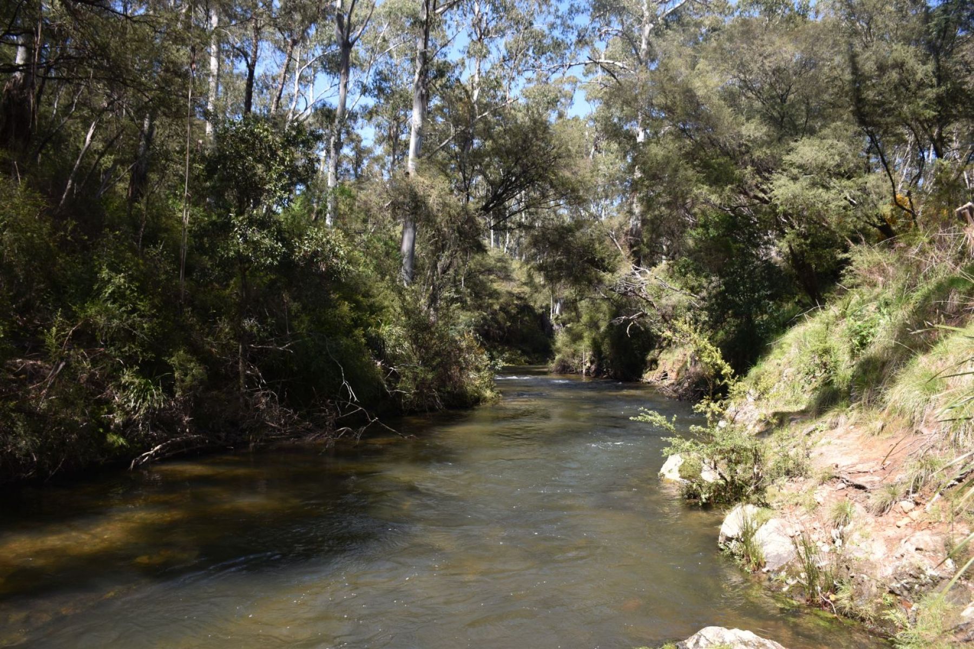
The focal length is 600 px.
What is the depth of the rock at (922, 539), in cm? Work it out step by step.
Endpoints: (902, 541), (943, 541)
Actual size: about 30.8 cm
Size in pixels = 943 - 902 = 41 px
Depth = focal length * actual size / size in pixels = 600 * 30.8 / 41 = 450.7 cm
